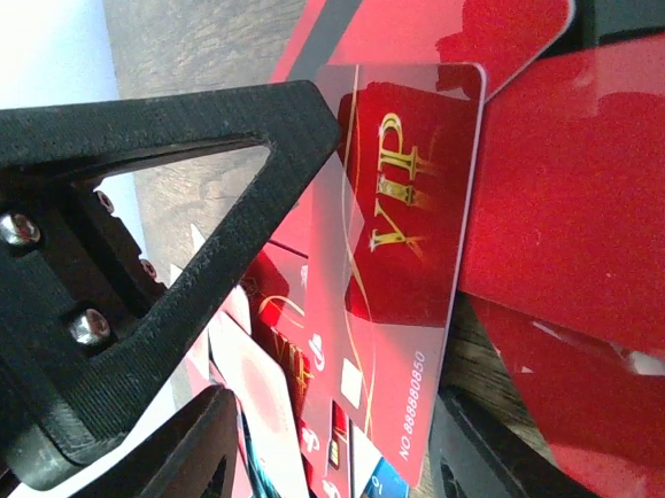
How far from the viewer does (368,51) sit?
92 mm

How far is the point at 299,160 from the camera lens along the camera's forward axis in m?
0.095

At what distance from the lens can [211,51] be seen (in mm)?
172

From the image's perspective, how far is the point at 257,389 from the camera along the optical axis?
184 mm

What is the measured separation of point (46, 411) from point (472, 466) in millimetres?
71

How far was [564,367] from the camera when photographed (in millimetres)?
70

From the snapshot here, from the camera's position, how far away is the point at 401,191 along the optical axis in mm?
90

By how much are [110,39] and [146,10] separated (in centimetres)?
13.2

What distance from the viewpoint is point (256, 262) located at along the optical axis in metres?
0.162

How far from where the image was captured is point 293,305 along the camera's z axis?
14.2 cm

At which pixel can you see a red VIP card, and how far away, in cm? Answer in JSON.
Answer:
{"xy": [409, 227], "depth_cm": 9.0}

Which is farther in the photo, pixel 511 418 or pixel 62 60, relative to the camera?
pixel 62 60

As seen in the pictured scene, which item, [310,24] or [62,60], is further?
[62,60]

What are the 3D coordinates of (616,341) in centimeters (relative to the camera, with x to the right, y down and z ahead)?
(3.9, 1.3, 6.1)

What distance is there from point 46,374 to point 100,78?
0.416 metres

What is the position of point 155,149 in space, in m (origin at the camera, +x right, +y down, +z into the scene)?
(-0.035, -0.020, 0.088)

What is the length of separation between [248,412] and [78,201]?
0.135 m

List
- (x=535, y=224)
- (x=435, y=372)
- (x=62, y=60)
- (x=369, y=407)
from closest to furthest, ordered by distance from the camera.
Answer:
(x=535, y=224) → (x=435, y=372) → (x=369, y=407) → (x=62, y=60)
